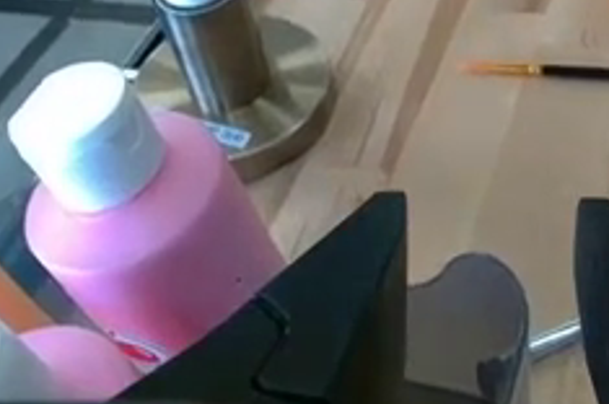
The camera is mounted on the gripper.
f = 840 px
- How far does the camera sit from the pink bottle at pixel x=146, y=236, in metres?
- Roughly 0.193 metres.
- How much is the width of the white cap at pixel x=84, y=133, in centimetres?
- 2.8 centimetres, roughly.
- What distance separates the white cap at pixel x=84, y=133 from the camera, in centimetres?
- Roughly 17.9 centimetres from the viewpoint.
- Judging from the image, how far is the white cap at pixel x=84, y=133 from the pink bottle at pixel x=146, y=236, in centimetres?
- Straight line: 2.9 centimetres.
